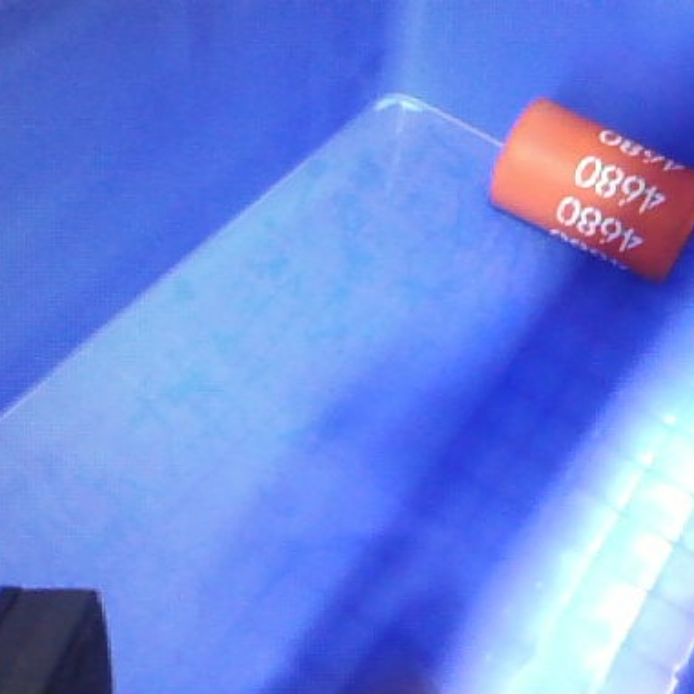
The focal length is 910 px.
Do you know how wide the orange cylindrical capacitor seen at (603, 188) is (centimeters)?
4.1 cm
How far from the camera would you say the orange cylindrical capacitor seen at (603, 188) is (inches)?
12.8 in
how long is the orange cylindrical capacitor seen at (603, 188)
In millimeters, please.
75 mm
